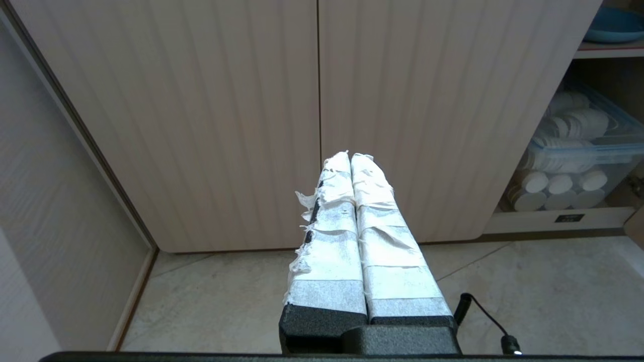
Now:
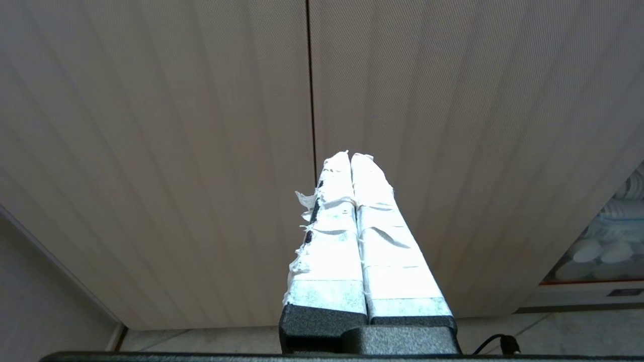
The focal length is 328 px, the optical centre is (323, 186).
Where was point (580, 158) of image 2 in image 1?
[511, 83]
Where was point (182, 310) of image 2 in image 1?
[207, 231]
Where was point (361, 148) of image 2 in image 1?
[352, 72]
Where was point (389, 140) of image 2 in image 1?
[371, 66]
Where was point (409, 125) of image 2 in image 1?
[385, 54]
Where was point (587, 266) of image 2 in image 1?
[540, 199]
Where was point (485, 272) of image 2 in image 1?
[452, 192]
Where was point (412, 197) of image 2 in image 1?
[390, 117]
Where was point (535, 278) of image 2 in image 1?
[492, 199]
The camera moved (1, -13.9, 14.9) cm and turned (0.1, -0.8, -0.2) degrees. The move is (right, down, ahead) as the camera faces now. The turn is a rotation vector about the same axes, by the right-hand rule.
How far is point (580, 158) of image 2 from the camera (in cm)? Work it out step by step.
Same point in image 1: (511, 83)
Lens distortion: small
Without the rotation = (511, 83) rotated by (-0.1, 0.8, 0.2) degrees = (517, 83)
Shift in y = 83 - 158 = -75 px
Pixels from centre = 83 - 186 = -103 px
Depth = (focal length · move down - pixels from centre · move ahead) / shift = (328 · (-13.9) - (-103) · 14.9) / (-75) = (-4559.2 - (-1534.7)) / (-75) = -3024.5 / (-75) = 40.3 cm
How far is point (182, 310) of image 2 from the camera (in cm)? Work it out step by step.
Same point in image 1: (207, 231)
Lens distortion: small
Without the rotation = (207, 231) rotated by (-0.1, 0.8, 0.2) degrees = (212, 231)
Shift in y = 231 - 310 = -79 px
Pixels from centre = 231 - 186 = 45 px
Depth = (focal length · move down - pixels from centre · move ahead) / shift = (328 · (-13.9) - 45 · 14.9) / (-79) = (-4559.2 - 670.5) / (-79) = -5229.7 / (-79) = 66.2 cm
